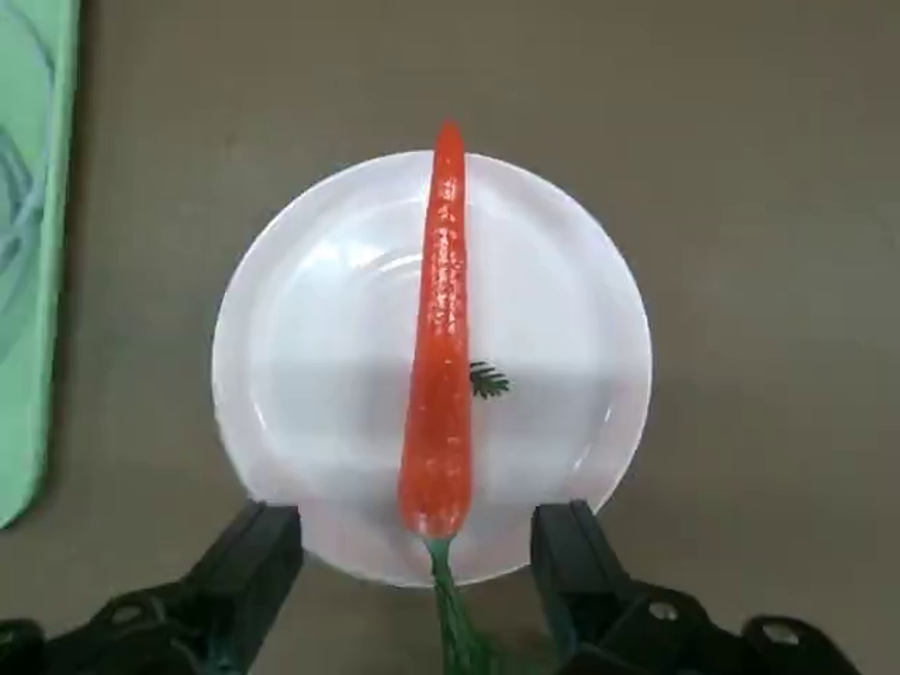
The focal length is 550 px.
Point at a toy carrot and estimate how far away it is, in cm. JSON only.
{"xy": [436, 470], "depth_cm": 21.4}
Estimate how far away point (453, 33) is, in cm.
23.7
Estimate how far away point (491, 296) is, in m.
0.24
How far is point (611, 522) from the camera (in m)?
0.25
